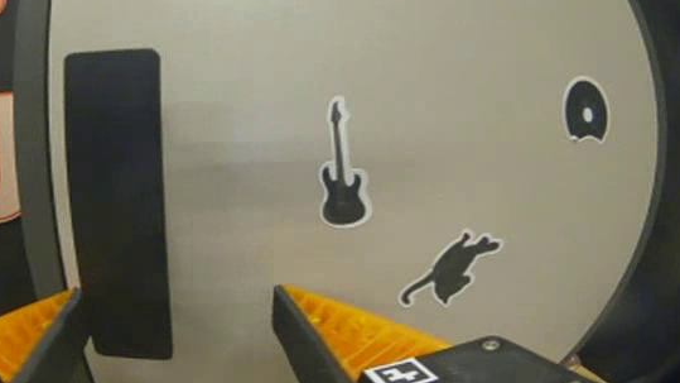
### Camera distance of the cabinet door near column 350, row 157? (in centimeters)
16.1 centimeters.

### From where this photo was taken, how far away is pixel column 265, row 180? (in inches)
6.0 inches.

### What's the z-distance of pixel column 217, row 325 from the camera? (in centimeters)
15.8 centimeters.

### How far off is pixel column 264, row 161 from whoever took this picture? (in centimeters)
15.1 centimeters.

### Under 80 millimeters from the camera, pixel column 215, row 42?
No.

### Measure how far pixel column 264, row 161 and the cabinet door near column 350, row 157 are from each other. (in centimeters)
3.5 centimeters.

